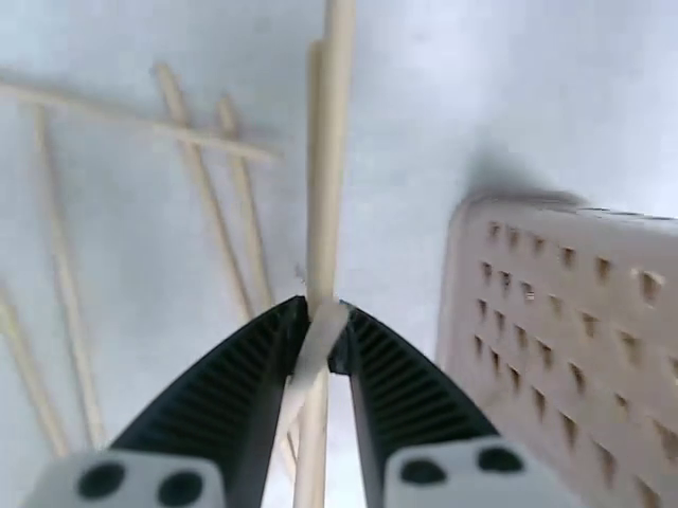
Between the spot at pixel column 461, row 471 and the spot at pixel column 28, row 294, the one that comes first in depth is the spot at pixel column 461, row 471.
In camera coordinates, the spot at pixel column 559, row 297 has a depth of 5.7 inches.
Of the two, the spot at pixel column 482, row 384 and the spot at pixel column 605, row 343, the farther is the spot at pixel column 482, row 384.
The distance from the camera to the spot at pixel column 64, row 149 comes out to 7.3 inches.
